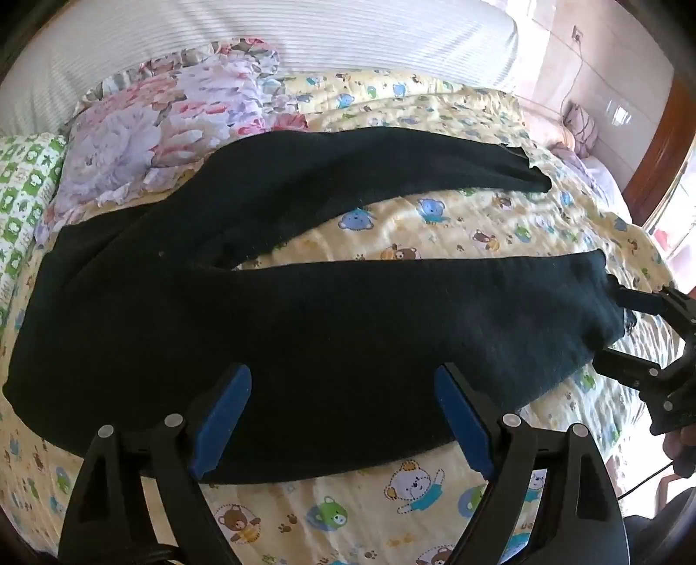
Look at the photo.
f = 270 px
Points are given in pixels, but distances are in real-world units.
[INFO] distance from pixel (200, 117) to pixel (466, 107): 0.517 metres.
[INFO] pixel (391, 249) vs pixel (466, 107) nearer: Pixel (391, 249).
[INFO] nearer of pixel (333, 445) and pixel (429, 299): Pixel (333, 445).
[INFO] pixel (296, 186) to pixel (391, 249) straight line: 0.110 metres.
